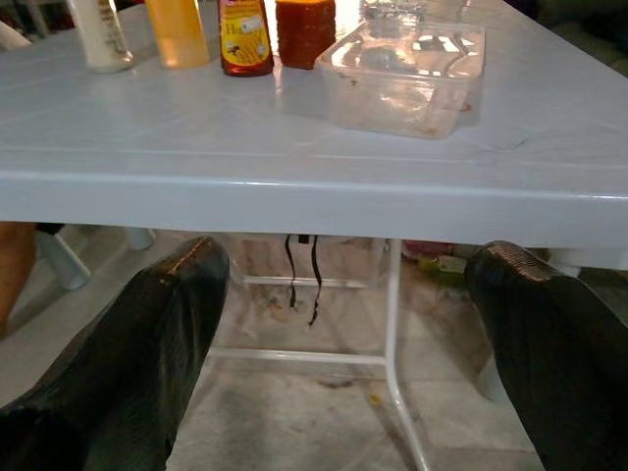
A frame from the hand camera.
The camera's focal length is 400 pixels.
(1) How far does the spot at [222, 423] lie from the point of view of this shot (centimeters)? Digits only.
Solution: 85.9
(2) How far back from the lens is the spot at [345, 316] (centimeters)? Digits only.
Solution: 105.1
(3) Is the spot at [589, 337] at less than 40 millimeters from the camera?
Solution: no
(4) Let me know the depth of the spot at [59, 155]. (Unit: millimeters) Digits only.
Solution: 272
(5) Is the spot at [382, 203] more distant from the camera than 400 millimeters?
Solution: no
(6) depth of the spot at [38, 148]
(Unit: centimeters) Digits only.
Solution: 28.1
